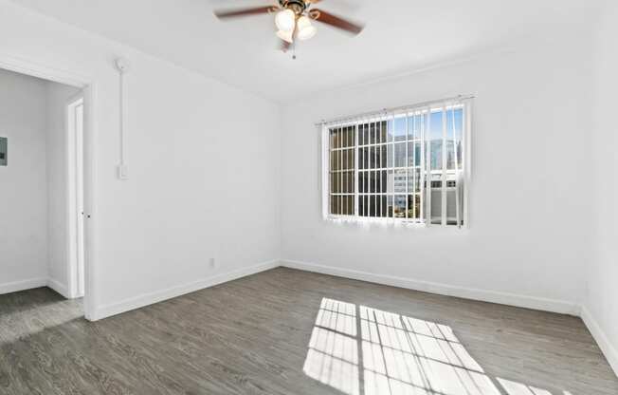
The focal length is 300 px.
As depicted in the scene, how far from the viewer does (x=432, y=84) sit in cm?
354

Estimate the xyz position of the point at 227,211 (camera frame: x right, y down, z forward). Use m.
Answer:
(-1.10, 0.19, 4.11)

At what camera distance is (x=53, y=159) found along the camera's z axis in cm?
379

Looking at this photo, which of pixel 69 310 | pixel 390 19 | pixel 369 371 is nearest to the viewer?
pixel 369 371

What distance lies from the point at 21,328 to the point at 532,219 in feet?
15.6

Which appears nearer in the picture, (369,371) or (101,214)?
(369,371)

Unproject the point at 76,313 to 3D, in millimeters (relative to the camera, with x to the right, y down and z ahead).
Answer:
(-2253, 1124, 2951)

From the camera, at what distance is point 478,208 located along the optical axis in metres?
3.27

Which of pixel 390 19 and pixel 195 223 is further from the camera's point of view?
pixel 195 223

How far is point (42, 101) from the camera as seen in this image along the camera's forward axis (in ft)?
12.7

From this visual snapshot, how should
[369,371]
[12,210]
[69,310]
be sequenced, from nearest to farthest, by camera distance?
[369,371], [69,310], [12,210]

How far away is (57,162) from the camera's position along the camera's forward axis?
3.71m

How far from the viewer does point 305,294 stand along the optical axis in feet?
11.6

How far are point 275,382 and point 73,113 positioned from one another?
11.8ft

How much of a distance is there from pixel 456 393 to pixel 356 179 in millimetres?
2770

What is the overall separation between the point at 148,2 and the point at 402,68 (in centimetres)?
263

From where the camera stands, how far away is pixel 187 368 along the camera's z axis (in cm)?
202

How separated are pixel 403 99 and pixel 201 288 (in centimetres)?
339

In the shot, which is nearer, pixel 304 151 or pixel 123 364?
pixel 123 364

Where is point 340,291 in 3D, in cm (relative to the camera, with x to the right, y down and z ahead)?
(38, 112, 366)

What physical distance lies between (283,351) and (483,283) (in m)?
2.30

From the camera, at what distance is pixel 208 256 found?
3.84 metres

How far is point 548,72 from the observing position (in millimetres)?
2916
